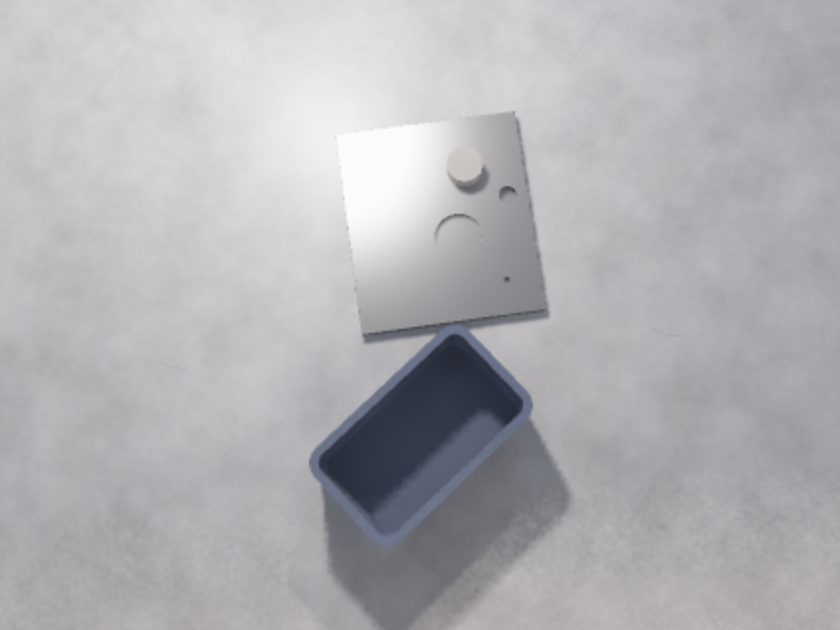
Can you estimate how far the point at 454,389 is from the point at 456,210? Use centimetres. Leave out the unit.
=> 14.3
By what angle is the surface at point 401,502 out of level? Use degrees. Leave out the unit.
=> 0
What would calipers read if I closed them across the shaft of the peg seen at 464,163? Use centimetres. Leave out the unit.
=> 2.8
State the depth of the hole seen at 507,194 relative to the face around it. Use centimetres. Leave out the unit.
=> 0.8
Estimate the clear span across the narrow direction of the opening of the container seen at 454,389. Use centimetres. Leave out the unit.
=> 7.6
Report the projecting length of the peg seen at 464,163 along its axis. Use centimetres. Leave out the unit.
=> 1.5
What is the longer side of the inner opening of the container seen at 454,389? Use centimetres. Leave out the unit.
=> 14.0
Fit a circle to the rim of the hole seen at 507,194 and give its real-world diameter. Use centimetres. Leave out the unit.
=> 1.4
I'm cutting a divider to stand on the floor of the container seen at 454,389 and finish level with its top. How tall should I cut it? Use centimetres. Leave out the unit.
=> 6.5
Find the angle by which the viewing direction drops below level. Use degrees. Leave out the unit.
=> 81
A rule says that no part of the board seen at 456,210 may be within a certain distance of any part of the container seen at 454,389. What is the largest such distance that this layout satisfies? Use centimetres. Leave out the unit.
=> 1.1
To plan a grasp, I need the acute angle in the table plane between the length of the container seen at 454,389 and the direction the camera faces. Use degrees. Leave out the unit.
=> 52
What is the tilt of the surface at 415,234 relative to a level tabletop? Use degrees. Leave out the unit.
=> 0
